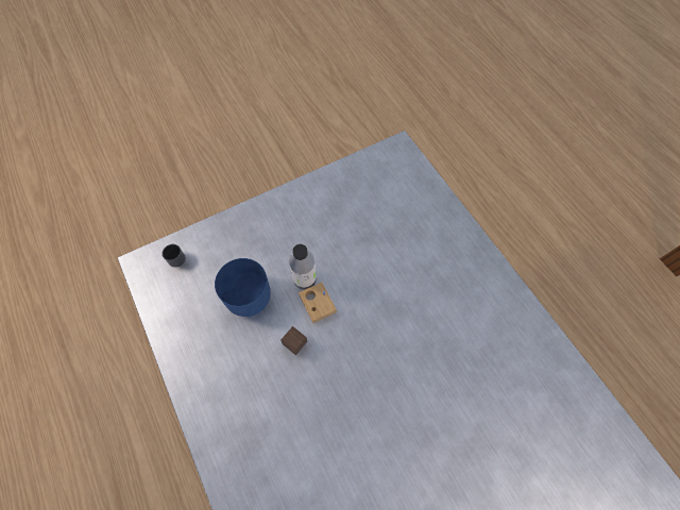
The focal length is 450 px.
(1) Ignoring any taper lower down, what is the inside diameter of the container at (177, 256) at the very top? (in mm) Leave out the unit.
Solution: 38
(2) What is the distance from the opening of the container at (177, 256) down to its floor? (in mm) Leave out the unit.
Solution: 34
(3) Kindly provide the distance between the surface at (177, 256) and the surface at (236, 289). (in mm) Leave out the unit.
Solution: 151
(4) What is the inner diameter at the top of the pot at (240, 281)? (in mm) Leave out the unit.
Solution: 108
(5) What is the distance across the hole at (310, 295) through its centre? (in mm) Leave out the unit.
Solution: 23
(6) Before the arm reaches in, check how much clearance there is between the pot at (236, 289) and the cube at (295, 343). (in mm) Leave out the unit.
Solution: 85
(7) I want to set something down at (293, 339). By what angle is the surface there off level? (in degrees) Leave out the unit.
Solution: 1
